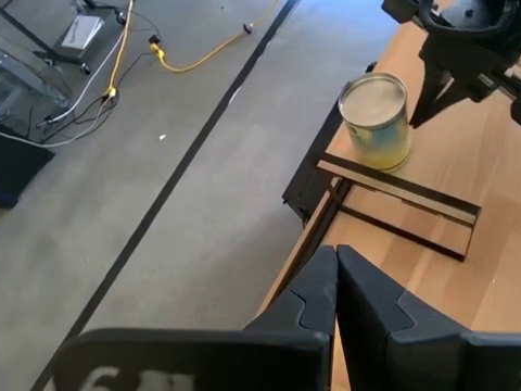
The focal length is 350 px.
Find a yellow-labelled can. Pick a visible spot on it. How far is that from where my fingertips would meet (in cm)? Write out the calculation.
Where the fingertips would meet: at (332, 260), depth ~ 11.0 cm
Yellow-labelled can: at (373, 96), depth ~ 35.4 cm
Ahead = object depth - fingertip depth = 35.4 - 11.0 = 24.4 cm
Right of the fingertips ~ 6.4 cm
Down from the fingertips ~ -12.3 cm
Total distance = sqrt(ahead**2 + right**2 + down**2) = sqrt(24.4**2 + 6.4**2 + (-12.3)**2) = 28.1 cm
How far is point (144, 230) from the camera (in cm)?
186.3
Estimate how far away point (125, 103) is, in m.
2.399
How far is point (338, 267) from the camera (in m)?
0.088
